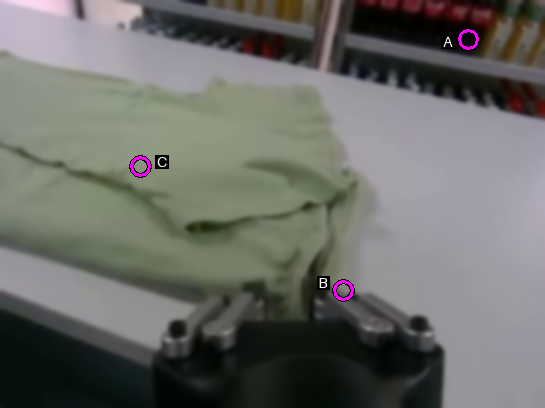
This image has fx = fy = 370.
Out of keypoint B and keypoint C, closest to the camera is keypoint B.
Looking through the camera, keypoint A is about 46.4 inches away.
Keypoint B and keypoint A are 48.4 inches apart.
